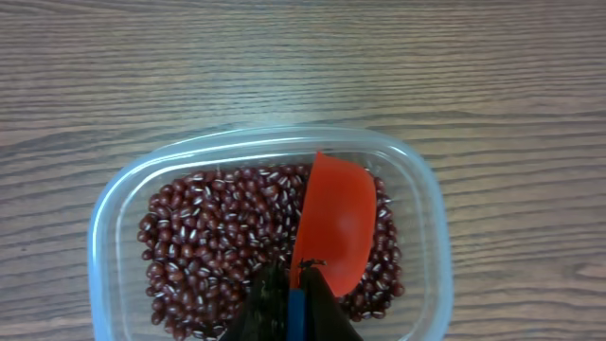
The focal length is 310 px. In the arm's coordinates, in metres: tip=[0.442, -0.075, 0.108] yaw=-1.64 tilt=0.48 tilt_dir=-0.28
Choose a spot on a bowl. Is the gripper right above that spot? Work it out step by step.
Bowl: pixel (272, 145)
Spot straight below the gripper: (286, 237)
Error right in the image ≈ -0.008 m
Error up in the image ≈ 0.047 m
Image right, in the arm's axes = (cos(yaw), sin(yaw)) = (cos(-1.64), sin(-1.64)) = (-0.069, -0.998)
Image up, in the arm's axes = (-sin(yaw), cos(yaw)) = (0.998, -0.069)
Move = error right × image right + error up × image up = -0.008 × (-0.069, -0.998) + 0.047 × (0.998, -0.069) = (0.047, 0.005) m
Target = tip + move = (0.442, -0.075) + (0.047, 0.005) = (0.489, -0.070) m
Length of the move = √(0.047² + 0.005²) = 0.047 m
Lined up (within 0.02 m)? 0.047 ≥ 0.02, so no
